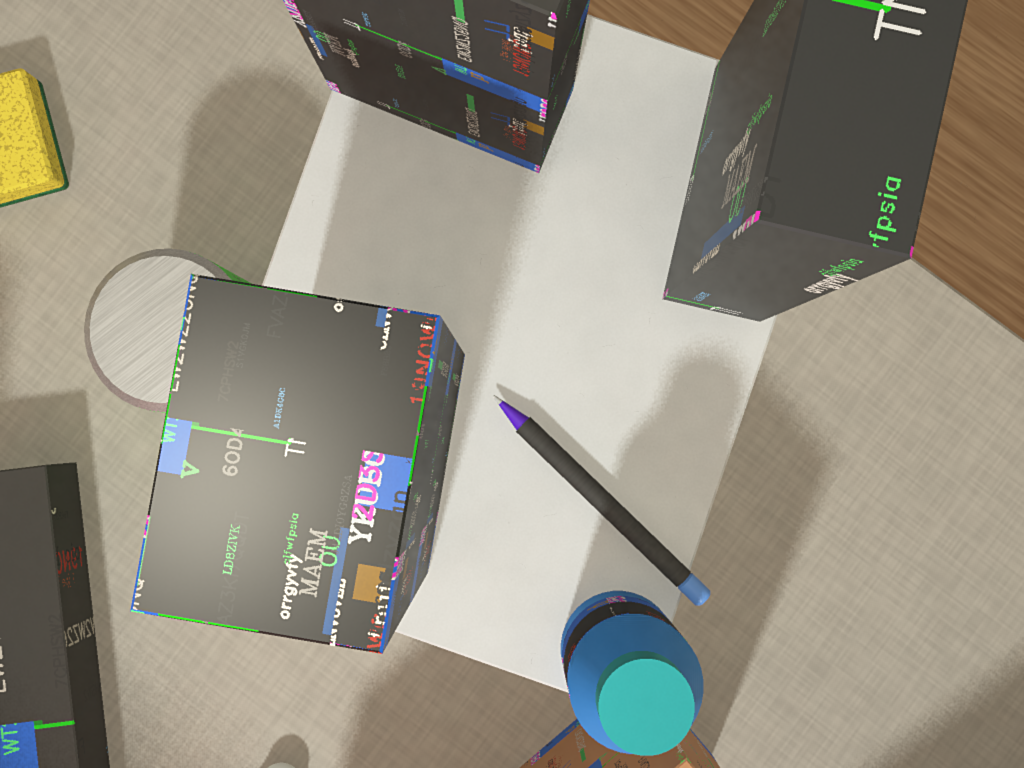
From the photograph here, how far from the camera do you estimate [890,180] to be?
28.4cm

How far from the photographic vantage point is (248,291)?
29.4 cm

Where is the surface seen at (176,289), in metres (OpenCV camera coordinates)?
(-0.150, -0.042, 0.515)

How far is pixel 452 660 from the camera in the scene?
2.027ft

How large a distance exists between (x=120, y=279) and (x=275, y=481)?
0.261 m

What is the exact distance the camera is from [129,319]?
0.514m

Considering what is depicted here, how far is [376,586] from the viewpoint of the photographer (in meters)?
0.291

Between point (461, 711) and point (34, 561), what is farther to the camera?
point (461, 711)

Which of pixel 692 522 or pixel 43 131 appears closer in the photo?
pixel 692 522

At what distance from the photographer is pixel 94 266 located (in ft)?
2.052

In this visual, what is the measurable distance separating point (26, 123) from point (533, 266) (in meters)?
0.314

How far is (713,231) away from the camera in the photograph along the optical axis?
1.161 ft

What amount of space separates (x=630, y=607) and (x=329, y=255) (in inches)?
7.12

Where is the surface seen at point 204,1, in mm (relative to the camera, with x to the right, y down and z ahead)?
(-169, -210, 631)

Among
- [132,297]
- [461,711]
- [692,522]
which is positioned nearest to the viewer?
[692,522]

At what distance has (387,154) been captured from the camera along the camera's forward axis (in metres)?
0.460

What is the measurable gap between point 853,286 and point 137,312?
1.218 ft
